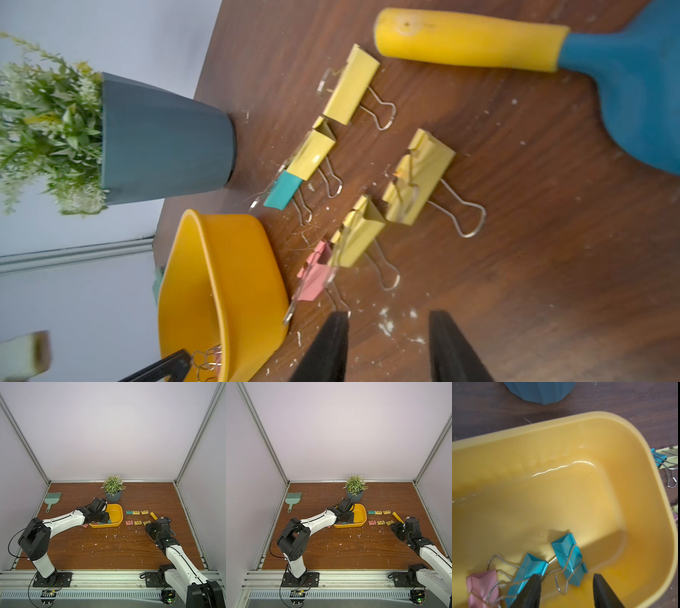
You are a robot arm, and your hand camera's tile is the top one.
How should I move, left or right, to get my gripper in line with the yellow handle at (467, 39)?
(A) left (B) right
B
wrist cam: the yellow handle at (467, 39) above or below the jaws' center line, how far
(A) 9.0 cm down (B) 9.0 cm up
B
Along the approach axis only, how far from the fingertips to the yellow handle at (467, 39)?
(A) 2.6 cm (B) 8.0 cm (C) 4.5 cm
B
